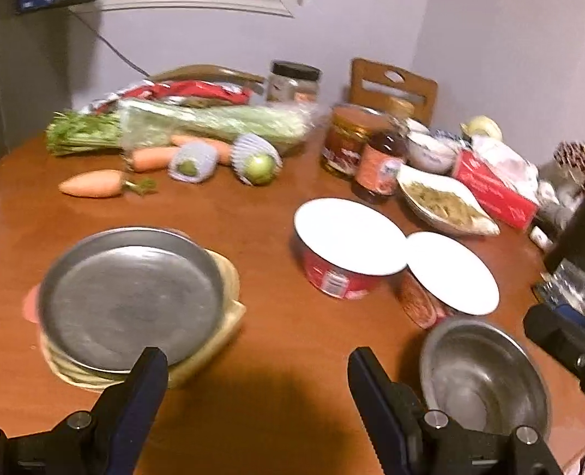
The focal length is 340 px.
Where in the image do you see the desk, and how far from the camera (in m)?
(264, 430), 0.196 m

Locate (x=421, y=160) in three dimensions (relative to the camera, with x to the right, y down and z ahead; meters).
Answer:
(0.249, -0.149, 0.598)

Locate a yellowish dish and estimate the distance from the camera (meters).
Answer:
(210,342), 0.184 meters

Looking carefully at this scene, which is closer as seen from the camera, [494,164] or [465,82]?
[494,164]

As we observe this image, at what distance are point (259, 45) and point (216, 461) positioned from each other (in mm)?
1442

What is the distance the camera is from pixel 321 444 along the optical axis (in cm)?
19.6

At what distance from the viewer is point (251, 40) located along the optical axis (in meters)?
1.22

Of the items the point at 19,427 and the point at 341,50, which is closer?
the point at 19,427

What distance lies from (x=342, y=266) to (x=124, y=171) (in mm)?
331

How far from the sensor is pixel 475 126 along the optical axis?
0.79 m

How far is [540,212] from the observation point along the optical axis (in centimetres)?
58.8

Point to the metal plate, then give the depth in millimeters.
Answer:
(131, 299), 225 millimeters

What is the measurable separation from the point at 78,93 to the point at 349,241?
1.40 m

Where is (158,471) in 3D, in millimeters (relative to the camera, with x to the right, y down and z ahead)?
(-79, 142, 155)

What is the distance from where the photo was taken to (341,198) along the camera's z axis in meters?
0.47

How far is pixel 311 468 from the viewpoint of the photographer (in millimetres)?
180

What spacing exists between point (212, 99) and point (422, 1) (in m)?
1.37

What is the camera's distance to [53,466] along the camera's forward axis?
4.5 centimetres

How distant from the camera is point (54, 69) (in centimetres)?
91.2

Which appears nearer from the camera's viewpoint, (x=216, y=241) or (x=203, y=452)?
(x=203, y=452)
